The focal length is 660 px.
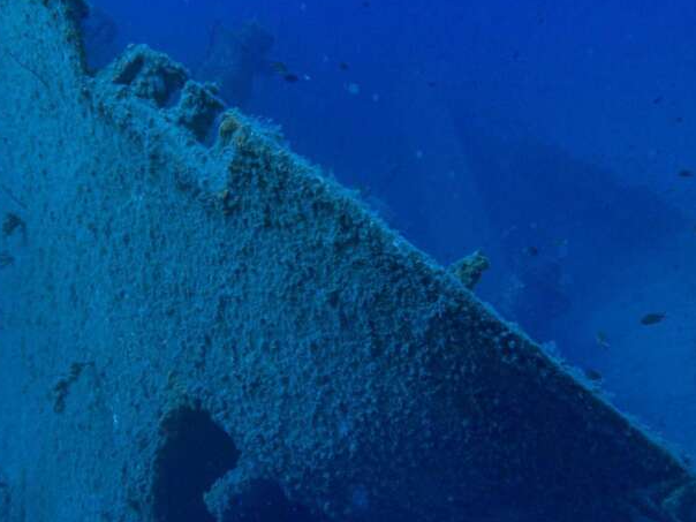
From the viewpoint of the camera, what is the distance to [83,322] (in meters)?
4.46

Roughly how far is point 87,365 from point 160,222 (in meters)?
1.47

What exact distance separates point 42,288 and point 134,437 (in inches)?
73.3

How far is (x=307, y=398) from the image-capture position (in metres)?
3.12

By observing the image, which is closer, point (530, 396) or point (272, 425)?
point (530, 396)

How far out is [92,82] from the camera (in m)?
3.70

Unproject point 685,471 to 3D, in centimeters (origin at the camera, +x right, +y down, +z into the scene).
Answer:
(122, 77, 242)

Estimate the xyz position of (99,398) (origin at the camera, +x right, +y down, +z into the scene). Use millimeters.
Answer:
(-1661, 916, 4259)

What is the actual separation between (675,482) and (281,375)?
1.72 m

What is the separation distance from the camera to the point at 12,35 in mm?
4414

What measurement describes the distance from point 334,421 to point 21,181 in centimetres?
356

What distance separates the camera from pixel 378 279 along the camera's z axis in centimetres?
247

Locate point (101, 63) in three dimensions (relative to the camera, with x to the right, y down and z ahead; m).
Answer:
(-5.65, -4.49, 15.07)

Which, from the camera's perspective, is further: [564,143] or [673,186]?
[564,143]

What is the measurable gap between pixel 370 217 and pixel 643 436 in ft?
4.04

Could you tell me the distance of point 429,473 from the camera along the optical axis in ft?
9.66

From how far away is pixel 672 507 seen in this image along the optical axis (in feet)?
10.4

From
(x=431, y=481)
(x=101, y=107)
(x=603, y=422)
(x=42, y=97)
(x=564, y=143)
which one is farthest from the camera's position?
(x=564, y=143)

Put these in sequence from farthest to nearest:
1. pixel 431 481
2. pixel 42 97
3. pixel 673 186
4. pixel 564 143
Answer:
pixel 564 143
pixel 673 186
pixel 42 97
pixel 431 481

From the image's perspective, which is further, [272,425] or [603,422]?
[272,425]

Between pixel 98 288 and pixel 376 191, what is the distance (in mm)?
15800

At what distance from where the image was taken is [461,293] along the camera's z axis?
7.49 ft

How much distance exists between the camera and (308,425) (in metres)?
3.18
